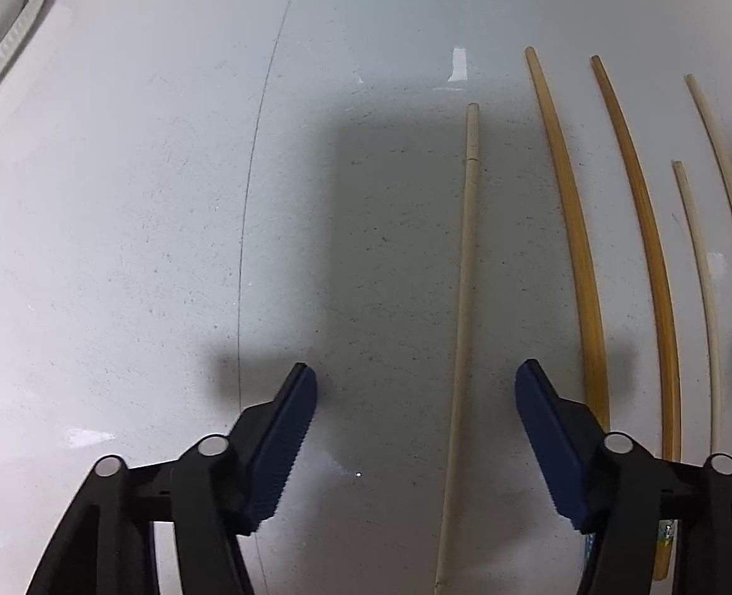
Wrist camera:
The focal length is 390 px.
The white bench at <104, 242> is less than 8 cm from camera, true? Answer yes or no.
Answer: no
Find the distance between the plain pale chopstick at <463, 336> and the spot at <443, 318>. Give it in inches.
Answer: 0.4 in
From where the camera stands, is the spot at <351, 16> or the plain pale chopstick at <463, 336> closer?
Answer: the plain pale chopstick at <463, 336>
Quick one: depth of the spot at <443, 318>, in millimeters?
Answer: 127 mm
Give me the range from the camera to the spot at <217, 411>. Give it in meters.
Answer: 0.131 m
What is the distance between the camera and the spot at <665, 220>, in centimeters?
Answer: 12.1 cm
